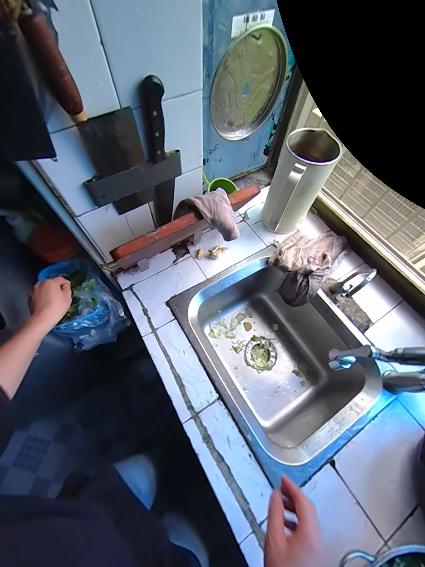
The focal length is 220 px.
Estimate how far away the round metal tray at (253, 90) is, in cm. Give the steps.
Edges: (270, 25), (224, 139)
Physical size ≈ 31.0 cm
Apparent size = √((270 - 224)² + (139 - 25)²) = 123 px
Depth = focal length · physical size / apparent size = 220 · 31.0 / 123 = 55.4 cm
